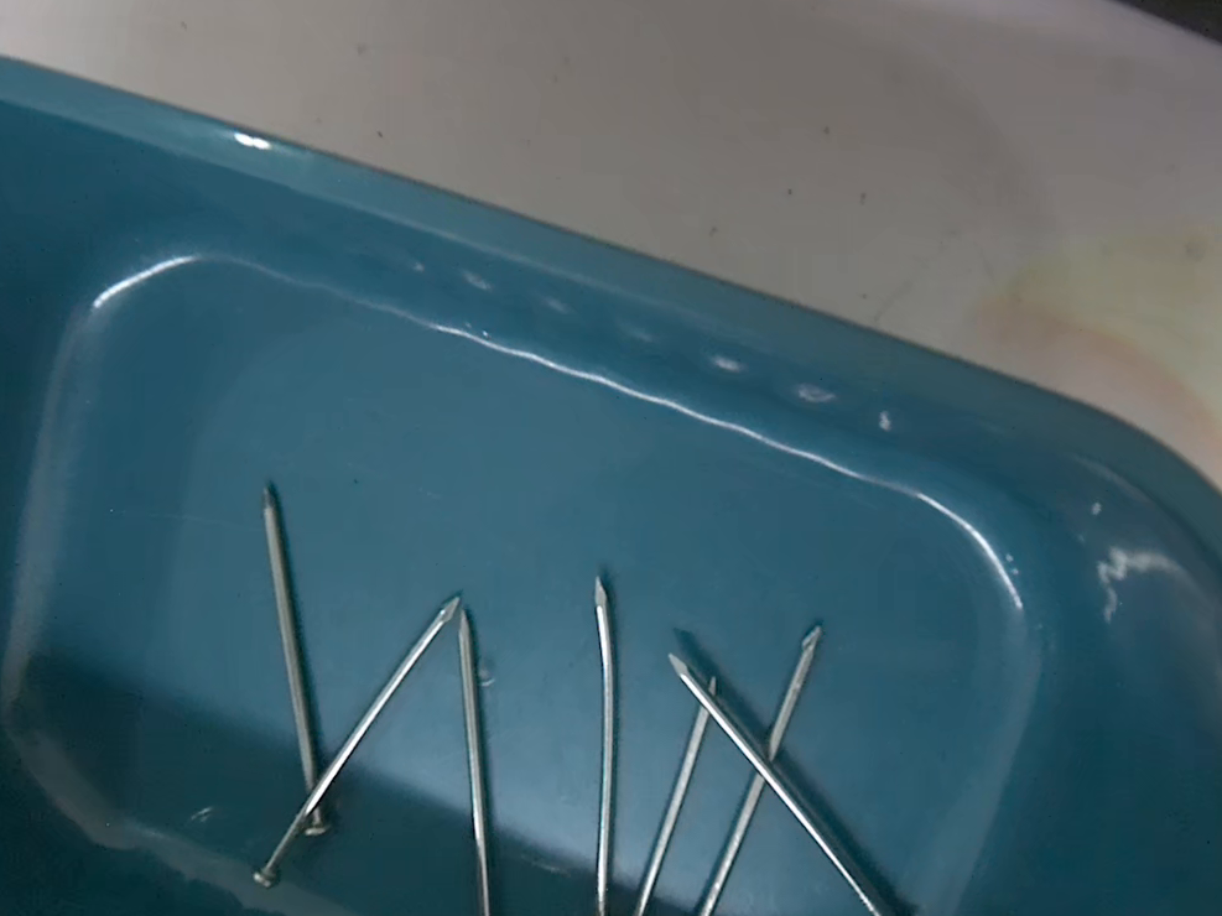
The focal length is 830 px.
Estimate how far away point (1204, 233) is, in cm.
15.7
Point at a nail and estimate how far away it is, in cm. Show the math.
Pixel: (451, 605)
Edges: (260, 882), (452, 598)
Span in the image = √((452 - 260)² + (882 - 598)²) = 343 px
Actual span ≈ 7.8 cm
Depth = focal length · actual span / span in the image = 830 · 7.8 / 343 = 18.9 cm
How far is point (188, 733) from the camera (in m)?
0.20
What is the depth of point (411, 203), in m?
0.11
